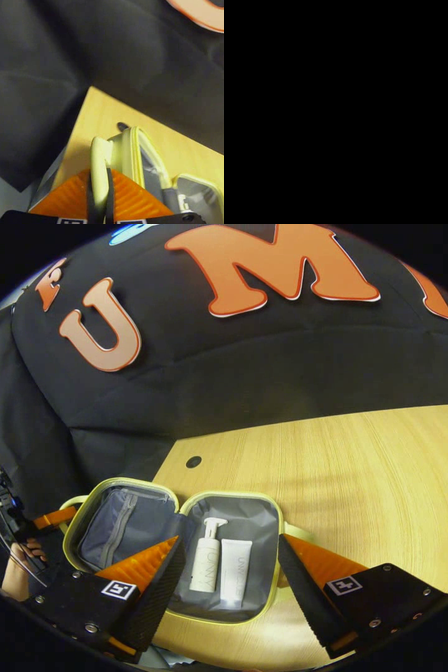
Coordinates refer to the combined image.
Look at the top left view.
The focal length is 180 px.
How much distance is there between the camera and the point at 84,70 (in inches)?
23.02

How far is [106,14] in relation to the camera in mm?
407

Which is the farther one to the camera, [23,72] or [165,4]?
[23,72]

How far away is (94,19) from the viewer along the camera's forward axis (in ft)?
1.381

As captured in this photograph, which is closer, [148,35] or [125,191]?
[125,191]

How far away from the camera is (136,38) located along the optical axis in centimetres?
45.6

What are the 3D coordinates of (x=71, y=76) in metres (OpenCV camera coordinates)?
(-0.140, -0.140, 0.598)

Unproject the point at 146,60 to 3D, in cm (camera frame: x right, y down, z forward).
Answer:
(10.6, -17.1, 50.8)

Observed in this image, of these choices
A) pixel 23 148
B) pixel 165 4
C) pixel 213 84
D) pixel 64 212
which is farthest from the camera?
pixel 23 148

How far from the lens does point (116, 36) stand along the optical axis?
0.459 meters

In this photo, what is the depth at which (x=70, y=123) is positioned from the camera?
29.20 inches

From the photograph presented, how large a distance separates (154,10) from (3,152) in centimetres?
83.7

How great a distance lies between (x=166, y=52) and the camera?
1.543 feet

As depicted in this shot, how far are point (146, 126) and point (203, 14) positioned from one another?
46.6 cm

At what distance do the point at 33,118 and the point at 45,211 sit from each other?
2.034 feet

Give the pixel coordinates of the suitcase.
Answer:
(136,154)

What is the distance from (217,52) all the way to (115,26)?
1.006ft

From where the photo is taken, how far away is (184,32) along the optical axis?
0.407m
